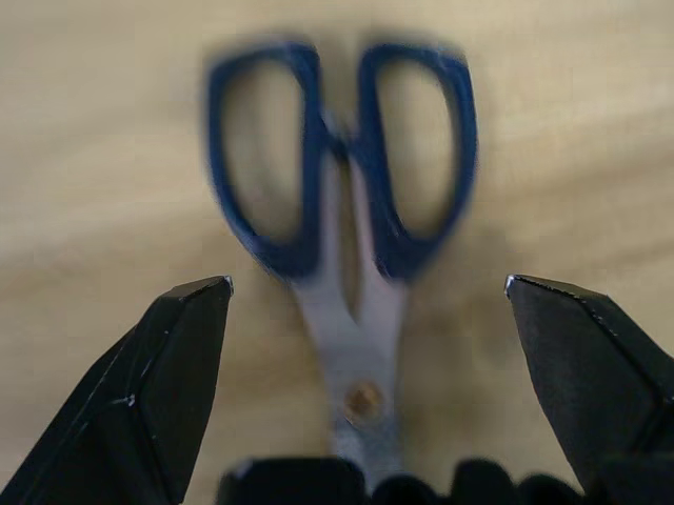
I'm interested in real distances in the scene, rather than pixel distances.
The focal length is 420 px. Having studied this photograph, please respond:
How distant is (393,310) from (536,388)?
0.041m

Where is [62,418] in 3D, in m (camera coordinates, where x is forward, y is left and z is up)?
(0.059, 0.040, -0.024)

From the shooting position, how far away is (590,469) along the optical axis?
73 mm

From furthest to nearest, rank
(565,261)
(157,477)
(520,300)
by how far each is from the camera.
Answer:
(565,261)
(520,300)
(157,477)

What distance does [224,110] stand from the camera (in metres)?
0.126

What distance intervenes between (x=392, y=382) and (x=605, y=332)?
0.185 feet

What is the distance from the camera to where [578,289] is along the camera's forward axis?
3.35 inches

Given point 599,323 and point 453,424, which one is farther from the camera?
point 453,424

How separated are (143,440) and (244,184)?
3.07 inches

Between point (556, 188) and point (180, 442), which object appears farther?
point (556, 188)

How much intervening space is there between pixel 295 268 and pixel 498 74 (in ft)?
0.307

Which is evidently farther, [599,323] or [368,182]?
[368,182]

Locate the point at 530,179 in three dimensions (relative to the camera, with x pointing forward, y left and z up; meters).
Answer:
(0.133, -0.062, 0.024)

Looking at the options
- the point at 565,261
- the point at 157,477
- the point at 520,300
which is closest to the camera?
the point at 157,477

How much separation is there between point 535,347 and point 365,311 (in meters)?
0.044

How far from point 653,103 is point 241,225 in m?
0.145

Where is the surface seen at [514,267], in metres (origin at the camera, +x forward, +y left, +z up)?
(0.127, -0.054, -0.004)

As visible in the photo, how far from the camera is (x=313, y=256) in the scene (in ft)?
0.382

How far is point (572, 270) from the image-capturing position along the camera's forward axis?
12.9 centimetres

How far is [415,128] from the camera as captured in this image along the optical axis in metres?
0.131

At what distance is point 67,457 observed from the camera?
55 mm

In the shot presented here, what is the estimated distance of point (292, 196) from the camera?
12.4 centimetres

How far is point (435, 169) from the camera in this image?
12.9 cm
